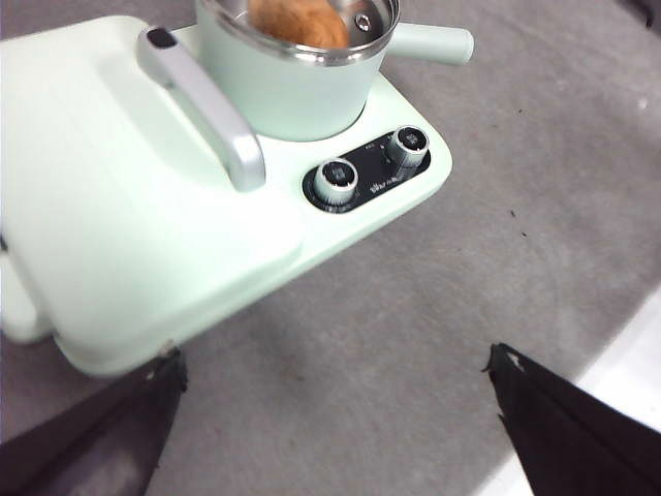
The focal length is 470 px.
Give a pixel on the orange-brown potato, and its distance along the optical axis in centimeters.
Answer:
[301,23], 35.5 centimeters

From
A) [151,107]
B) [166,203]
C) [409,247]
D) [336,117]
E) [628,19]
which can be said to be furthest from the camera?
[628,19]

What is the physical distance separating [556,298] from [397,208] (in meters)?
0.193

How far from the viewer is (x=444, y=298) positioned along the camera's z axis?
42.8 centimetres

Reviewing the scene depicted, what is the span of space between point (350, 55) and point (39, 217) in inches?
9.01

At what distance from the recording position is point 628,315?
18.37 inches

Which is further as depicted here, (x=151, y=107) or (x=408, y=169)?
(x=408, y=169)

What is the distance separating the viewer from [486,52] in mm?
633

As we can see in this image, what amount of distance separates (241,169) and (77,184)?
0.102m

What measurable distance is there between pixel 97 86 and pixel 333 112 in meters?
0.175

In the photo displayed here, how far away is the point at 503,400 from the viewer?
11.3 cm

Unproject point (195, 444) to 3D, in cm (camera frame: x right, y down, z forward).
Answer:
(-9.8, 13.5, 32.4)

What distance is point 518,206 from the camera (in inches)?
19.95

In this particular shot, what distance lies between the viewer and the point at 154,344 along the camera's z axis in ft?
0.962

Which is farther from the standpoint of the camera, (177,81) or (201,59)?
(201,59)

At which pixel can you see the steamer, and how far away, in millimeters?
(290, 93), 351 millimeters

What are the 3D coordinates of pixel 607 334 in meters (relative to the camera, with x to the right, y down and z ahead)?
(0.257, 0.082, 0.450)

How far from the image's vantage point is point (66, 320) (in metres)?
0.262

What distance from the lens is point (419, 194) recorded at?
40.5 cm
